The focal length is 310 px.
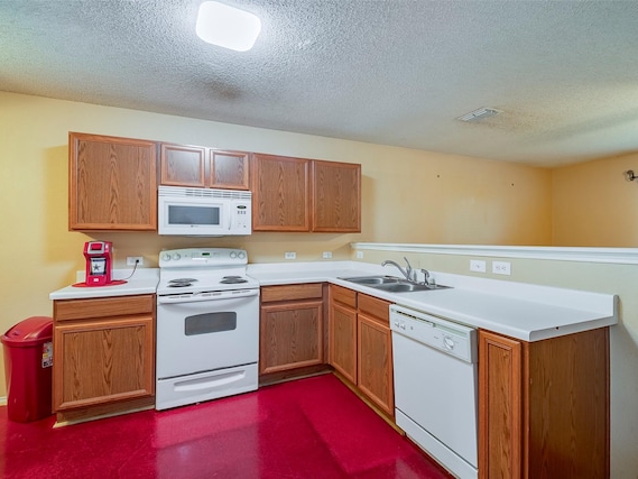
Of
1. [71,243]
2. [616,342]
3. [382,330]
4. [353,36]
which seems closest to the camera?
[616,342]

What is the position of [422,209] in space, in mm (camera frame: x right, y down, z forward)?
(1394, -409, 4234)

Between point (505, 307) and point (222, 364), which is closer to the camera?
point (505, 307)

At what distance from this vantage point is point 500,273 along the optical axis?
2034 millimetres

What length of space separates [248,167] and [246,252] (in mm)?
829

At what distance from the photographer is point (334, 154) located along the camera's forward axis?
3.69 meters

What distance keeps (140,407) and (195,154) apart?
6.77 feet

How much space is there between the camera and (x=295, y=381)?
2.82 m

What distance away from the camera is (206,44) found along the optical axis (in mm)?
1879

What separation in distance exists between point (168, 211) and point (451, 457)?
2.56 m

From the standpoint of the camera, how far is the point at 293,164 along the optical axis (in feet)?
10.1

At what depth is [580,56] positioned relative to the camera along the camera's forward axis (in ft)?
6.62

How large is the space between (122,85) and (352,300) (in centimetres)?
244

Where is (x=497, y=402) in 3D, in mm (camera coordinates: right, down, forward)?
(789, 719, 1388)

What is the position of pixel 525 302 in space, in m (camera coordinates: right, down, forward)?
(1.20, 0.37, 1.83)

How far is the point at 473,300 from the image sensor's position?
190 centimetres

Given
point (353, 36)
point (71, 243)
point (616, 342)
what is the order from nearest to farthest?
1. point (616, 342)
2. point (353, 36)
3. point (71, 243)

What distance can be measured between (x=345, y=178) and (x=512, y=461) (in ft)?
8.52

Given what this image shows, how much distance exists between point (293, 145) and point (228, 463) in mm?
2890

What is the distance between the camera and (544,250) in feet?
5.88

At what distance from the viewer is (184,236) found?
2.96m

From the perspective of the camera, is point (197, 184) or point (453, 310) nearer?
point (453, 310)
